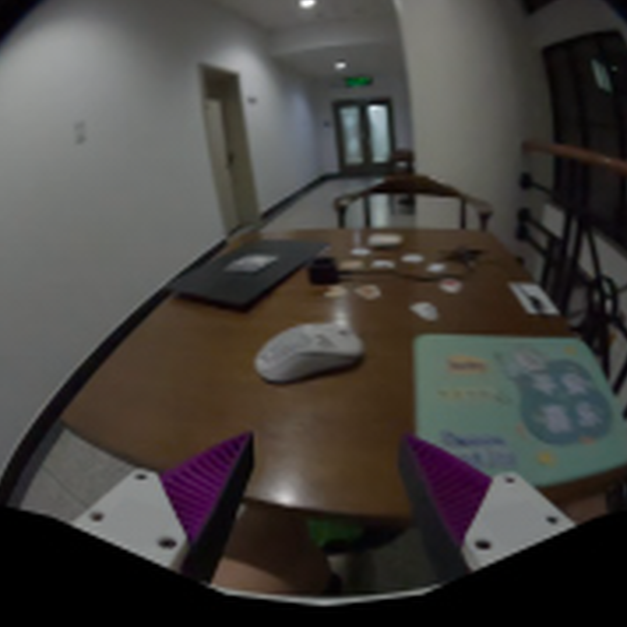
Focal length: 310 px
1. Give the depth of the brown wooden table seen at (213, 375) relative to the camera.
0.359 m
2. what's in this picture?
A gripper with purple pads faces a wooden table in a hallway, with a computer mouse, a pale green mat, a flat black item and some small scattered pieces on it.
3. I need to know: is the pale teal mouse mat seen at (519, 399) nearer the camera than the surface at (125, 385) is? (Y/N)
Y
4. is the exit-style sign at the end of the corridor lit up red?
No, the lit sign is green.
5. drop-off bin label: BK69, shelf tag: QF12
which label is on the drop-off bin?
The drop-off bin is labelled BK69.
